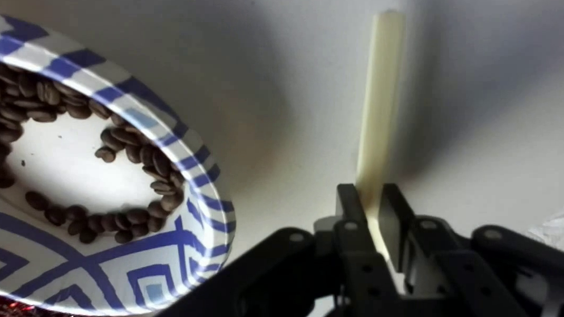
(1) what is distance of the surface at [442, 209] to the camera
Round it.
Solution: approximately 19cm
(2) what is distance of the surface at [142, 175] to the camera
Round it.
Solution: approximately 18cm
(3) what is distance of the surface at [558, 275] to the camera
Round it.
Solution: approximately 10cm
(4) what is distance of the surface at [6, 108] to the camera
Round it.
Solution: approximately 16cm
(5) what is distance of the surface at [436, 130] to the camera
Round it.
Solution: approximately 16cm
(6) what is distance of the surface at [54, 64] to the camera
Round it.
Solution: approximately 11cm
